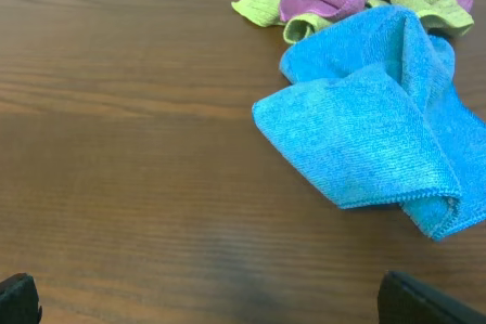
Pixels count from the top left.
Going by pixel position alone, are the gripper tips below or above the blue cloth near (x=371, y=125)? below
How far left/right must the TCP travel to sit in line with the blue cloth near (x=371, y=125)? 0.111 m right
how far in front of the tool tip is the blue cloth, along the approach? 0.154 m
